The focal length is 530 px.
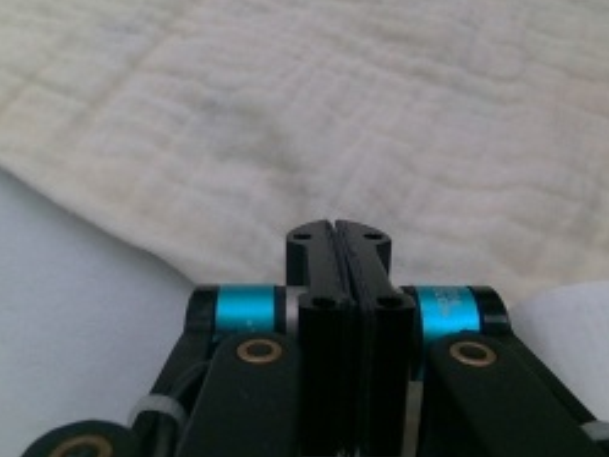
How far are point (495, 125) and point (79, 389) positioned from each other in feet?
0.395

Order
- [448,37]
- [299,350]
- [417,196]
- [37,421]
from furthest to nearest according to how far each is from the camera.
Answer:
[448,37]
[417,196]
[37,421]
[299,350]

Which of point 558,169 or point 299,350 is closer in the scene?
point 299,350

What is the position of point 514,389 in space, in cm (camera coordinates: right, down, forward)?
(2.5, 1.9, 6.3)

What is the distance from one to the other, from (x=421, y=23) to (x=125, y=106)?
0.092 m

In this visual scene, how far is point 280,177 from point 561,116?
0.260ft

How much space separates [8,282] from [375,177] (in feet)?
0.295

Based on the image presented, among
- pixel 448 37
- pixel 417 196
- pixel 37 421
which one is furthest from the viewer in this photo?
pixel 448 37

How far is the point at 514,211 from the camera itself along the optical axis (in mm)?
131

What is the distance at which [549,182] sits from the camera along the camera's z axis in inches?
5.36

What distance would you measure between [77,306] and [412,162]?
0.088m

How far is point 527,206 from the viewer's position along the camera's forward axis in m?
0.132

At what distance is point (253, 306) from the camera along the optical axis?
8.1 cm

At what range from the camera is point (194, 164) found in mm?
135

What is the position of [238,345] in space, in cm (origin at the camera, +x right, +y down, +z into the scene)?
(-0.9, 1.6, 7.1)

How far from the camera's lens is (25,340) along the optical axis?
0.360ft

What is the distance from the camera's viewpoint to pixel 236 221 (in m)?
0.127

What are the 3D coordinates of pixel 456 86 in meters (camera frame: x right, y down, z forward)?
(0.042, -0.040, 0.151)

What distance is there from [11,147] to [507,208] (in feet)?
0.417

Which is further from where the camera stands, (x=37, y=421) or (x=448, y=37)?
(x=448, y=37)

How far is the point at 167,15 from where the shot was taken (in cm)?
16.3

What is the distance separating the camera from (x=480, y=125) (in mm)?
144

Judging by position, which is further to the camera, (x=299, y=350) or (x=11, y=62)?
(x=11, y=62)
